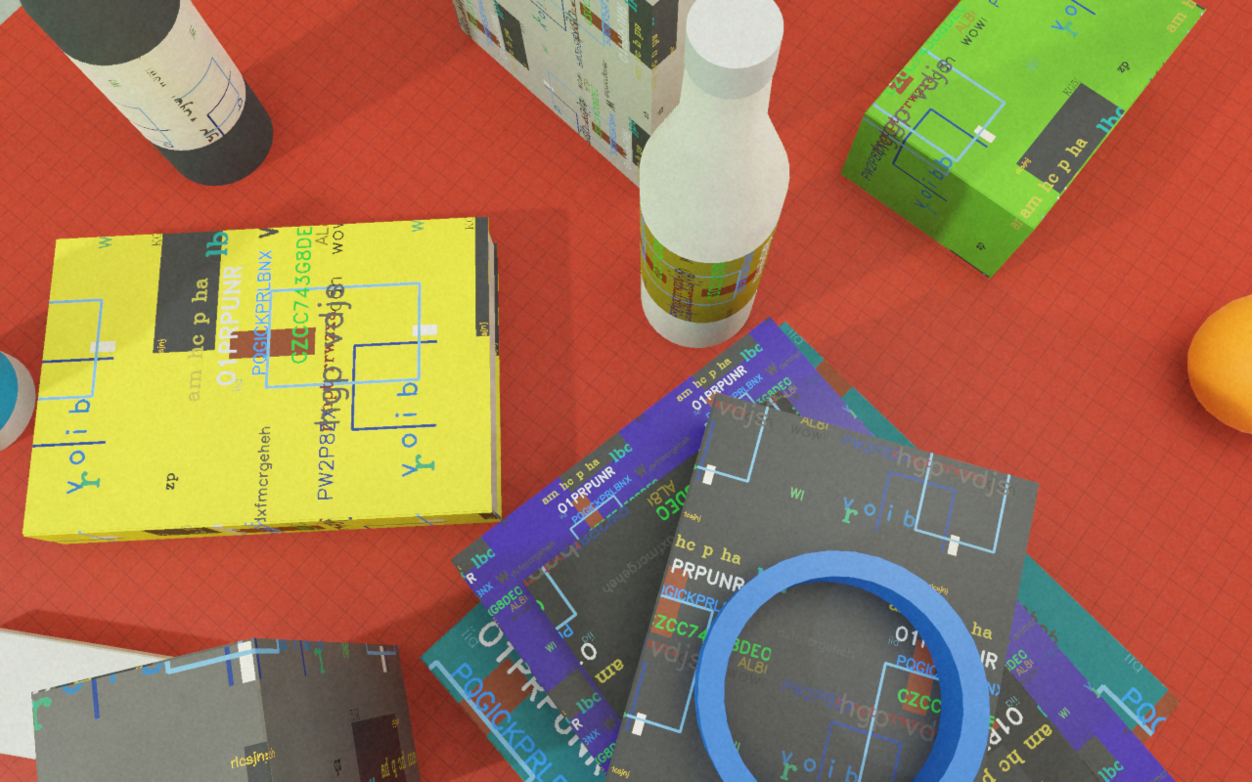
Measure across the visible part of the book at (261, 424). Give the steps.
Physical size ~ 15.6 cm
Opposite edges: (252, 229), (267, 533)
Size in pixels = sqrt((267 - 252)**2 + (533 - 229)**2) = 304 px
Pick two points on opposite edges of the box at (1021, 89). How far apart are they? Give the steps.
Physical size ~ 9.9 cm
Opposite edges: (939, 25), (1097, 149)
Size in pixels = sqrt((1097 - 939)**2 + (149 - 25)**2) = 201 px
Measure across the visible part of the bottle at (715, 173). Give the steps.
Physical size ~ 5.8 cm
Opposite edges: (640, 173), (788, 173)
Size in pixels = 788 - 640 = 148 px
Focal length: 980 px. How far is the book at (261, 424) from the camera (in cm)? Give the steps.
Depth = focal length * physical size / size in pixels = 980 * 15.6 / 304 = 50.3 cm
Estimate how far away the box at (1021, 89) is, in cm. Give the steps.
Depth = focal length * physical size / size in pixels = 980 * 9.9 / 201 = 48.3 cm
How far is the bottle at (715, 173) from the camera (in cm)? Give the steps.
Depth = focal length * physical size / size in pixels = 980 * 5.8 / 148 = 38.4 cm
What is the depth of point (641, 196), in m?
0.401
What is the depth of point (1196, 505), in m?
0.489
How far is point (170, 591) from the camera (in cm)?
48.7
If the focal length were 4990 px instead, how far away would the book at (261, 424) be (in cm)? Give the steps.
Depth = focal length * physical size / size in pixels = 4990 * 15.6 / 304 = 256.1 cm
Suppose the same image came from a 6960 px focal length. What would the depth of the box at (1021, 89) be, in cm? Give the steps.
Depth = focal length * physical size / size in pixels = 6960 * 9.9 / 201 = 342.8 cm
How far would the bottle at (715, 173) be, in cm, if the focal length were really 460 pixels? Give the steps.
Depth = focal length * physical size / size in pixels = 460 * 5.8 / 148 = 18.0 cm
